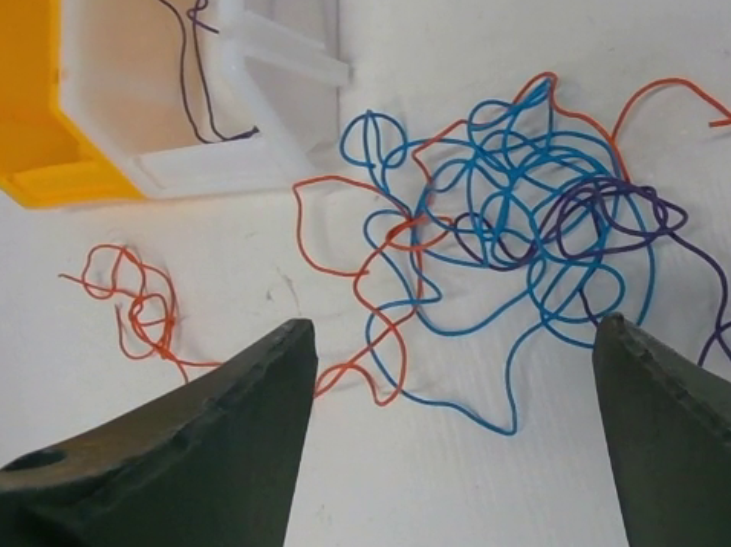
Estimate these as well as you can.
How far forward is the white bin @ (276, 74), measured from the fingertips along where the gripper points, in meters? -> The approach depth from the fingertips to the white bin @ (276, 74) is about 0.158 meters.
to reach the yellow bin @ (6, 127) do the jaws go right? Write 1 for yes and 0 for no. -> 0
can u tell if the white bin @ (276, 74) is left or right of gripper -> The side of the gripper that the white bin @ (276, 74) is on is the left.
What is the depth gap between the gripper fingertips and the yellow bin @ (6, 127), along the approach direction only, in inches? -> In the gripper's forward direction, the gap from the tips to the yellow bin @ (6, 127) measures 9.2 inches.
